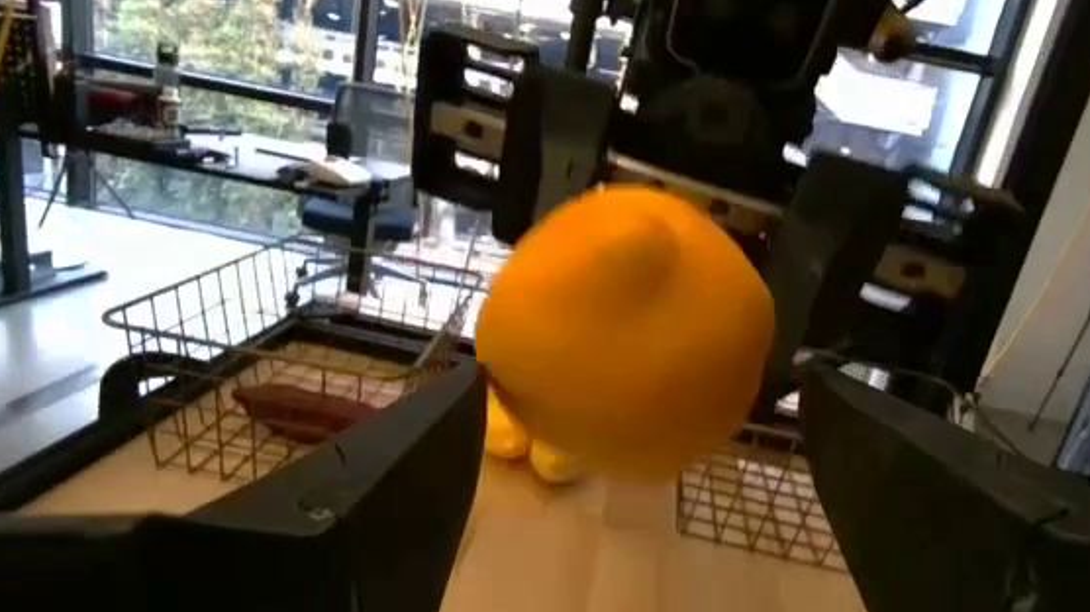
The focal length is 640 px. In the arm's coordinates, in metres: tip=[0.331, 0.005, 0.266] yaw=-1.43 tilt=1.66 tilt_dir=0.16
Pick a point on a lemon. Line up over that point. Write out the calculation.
Lemon: at (626, 342)
Where the gripper would land: (650, 391)
Error right in the image ~ -0.008 m
Error up in the image ~ -0.012 m (as if seen from straight overhead; perspective puts the point's pixel above the landing spot)
Image right, in the arm's axes = (cos(yaw), sin(yaw)) = (cos(-1.43), sin(-1.43)) = (0.140, -0.990)
Image up, in the arm's axes = (-sin(yaw), cos(yaw)) = (0.990, 0.140)
Move = error right * image right + error up * image up = -0.008 * (0.140, -0.990) + (-0.012) * (0.990, 0.140) = (-0.013, 0.006) m
Target = tip + move = (0.331, 0.005) + (-0.013, 0.006) = (0.318, 0.011) m
Distance to move = sqrt((-0.013)**2 + 0.006**2) = 0.014 m
Already lined up (within 0.02 m)? 0.014 < 0.02, so yes
